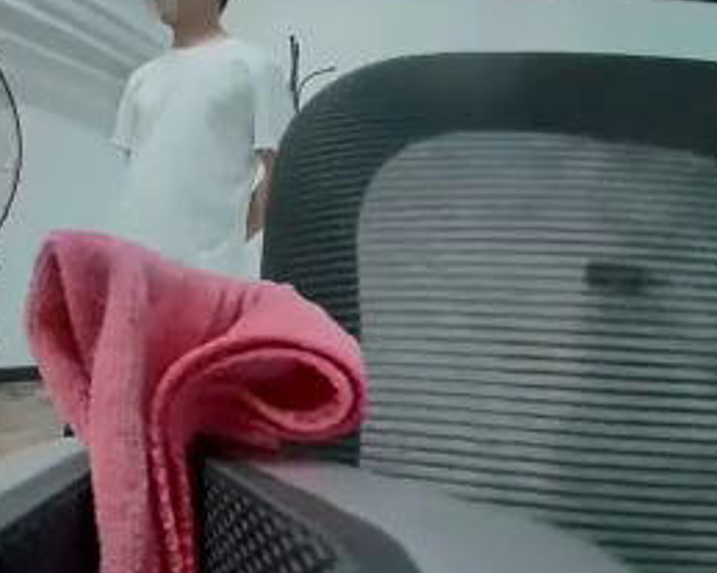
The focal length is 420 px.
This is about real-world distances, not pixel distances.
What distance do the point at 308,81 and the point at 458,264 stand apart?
1691 mm

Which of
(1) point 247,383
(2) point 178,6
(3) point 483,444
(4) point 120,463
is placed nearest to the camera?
(4) point 120,463

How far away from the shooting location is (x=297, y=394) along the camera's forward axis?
0.332ft

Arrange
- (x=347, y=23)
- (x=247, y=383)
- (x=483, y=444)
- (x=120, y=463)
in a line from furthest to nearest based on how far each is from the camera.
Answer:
(x=347, y=23) → (x=483, y=444) → (x=247, y=383) → (x=120, y=463)

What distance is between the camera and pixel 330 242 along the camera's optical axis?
0.643 ft

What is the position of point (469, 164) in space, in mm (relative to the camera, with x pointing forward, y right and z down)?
(195, 51, -52)

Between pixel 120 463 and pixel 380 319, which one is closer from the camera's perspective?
pixel 120 463

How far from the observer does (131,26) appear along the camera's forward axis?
5.517 ft

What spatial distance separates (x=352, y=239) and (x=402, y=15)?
168.7cm

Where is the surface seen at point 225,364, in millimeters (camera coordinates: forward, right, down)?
(89, -28, 18)

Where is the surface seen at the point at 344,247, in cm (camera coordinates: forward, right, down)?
(19.5, -0.6, -1.7)

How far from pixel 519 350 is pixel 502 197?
0.204ft

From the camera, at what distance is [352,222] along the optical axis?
197mm

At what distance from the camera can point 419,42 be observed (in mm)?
1507

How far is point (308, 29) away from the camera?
5.481 feet

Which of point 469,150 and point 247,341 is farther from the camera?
point 469,150

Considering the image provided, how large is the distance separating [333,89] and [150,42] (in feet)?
7.627

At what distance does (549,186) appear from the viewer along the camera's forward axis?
0.187 m

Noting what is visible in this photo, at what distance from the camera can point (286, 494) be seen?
0.272 ft

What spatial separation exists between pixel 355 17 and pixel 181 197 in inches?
49.29

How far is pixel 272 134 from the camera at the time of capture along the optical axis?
0.909 m

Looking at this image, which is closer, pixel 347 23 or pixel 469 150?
pixel 469 150

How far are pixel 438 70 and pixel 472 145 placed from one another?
42 millimetres
